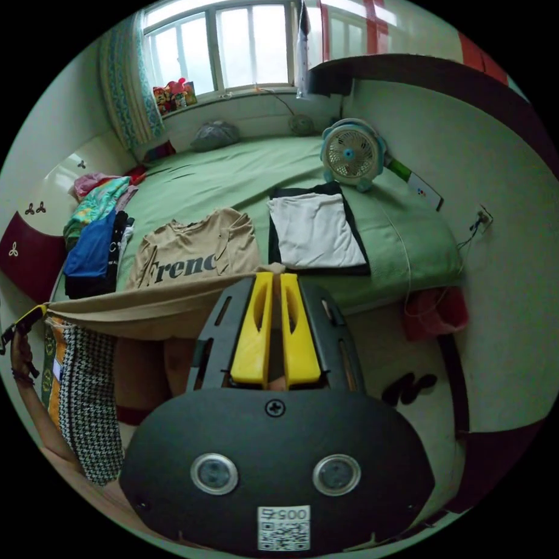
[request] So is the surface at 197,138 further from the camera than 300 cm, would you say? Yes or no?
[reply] No
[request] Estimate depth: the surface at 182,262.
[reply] I'd say 52.1 cm.
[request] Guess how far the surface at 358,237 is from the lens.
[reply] Somewhere near 52.5 cm.
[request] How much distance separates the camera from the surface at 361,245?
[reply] Somewhere near 50.9 cm.
